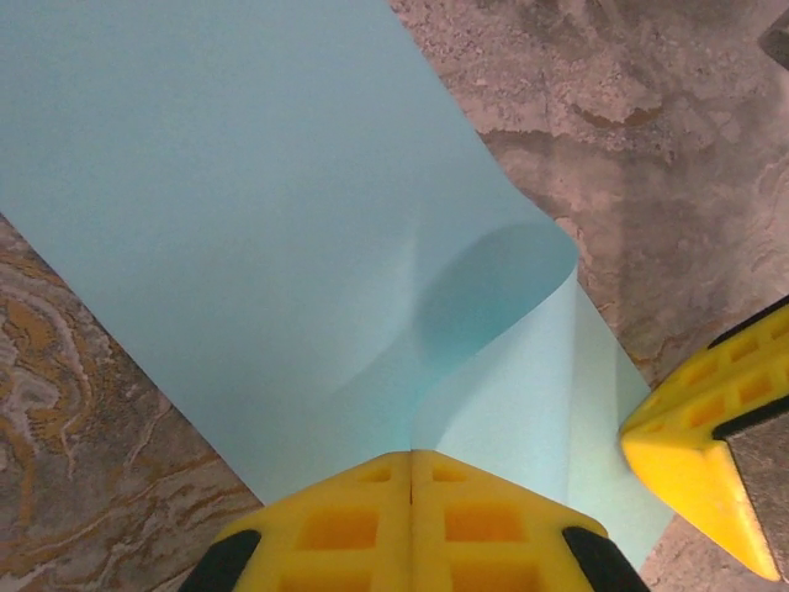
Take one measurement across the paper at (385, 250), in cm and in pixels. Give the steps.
Real span ~ 12.8 cm
Edges: (38, 250), (576, 250)
Apparent span = 576 - 38 = 538 px
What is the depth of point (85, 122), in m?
0.09
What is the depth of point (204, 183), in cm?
10.2
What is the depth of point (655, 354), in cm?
14.8
